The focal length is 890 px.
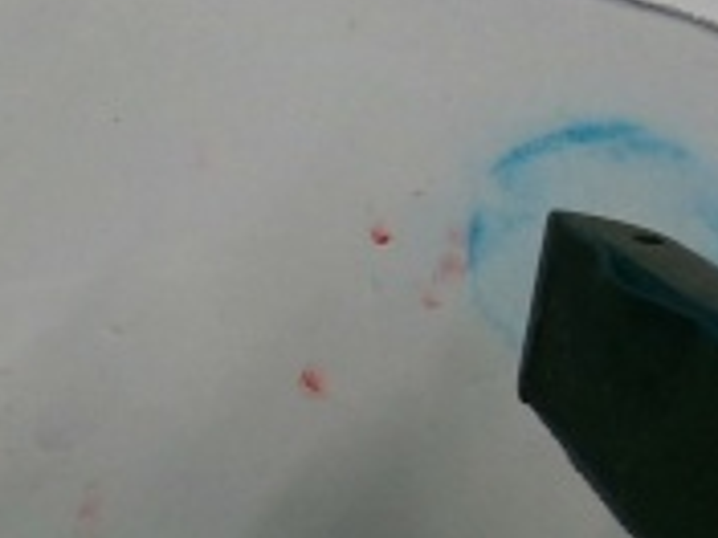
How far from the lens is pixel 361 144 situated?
0.169m

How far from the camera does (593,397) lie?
10.2 cm

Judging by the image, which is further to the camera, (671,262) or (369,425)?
(369,425)

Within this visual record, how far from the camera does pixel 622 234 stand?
0.105m

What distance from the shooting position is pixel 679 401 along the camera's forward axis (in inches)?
3.52

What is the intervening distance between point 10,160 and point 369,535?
0.348 ft

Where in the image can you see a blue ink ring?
(630,181)

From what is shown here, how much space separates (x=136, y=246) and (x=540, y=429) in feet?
0.252

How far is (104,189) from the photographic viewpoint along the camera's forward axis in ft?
0.556

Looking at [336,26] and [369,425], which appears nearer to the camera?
[369,425]

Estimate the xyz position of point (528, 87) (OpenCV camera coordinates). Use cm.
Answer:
(2.9, -3.3, 17.2)

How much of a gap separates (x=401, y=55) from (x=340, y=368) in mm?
67

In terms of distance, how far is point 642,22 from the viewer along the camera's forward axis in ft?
0.581

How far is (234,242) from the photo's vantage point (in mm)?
160

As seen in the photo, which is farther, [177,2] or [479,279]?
[177,2]

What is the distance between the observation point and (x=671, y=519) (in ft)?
0.297

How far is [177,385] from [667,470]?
3.20 inches

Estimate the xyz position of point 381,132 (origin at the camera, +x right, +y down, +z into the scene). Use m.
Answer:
(0.003, -0.025, 0.170)
